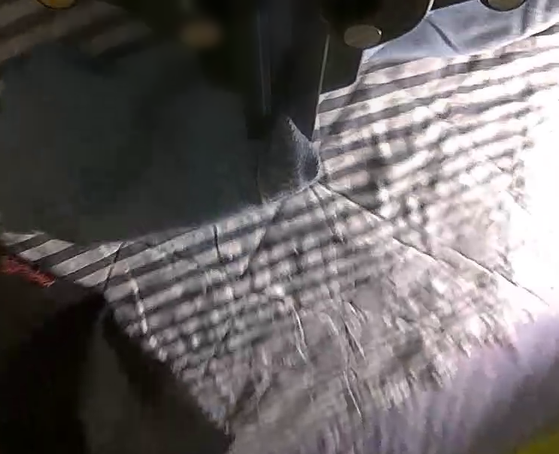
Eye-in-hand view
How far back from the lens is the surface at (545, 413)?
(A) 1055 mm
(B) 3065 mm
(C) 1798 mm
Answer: (A)
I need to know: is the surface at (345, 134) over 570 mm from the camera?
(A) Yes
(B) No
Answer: (B)
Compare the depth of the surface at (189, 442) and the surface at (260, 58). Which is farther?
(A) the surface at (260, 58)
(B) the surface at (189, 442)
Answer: (B)
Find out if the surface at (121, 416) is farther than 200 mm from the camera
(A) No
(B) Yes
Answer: (B)
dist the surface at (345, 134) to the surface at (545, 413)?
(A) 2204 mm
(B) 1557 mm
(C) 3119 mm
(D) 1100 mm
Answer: (D)
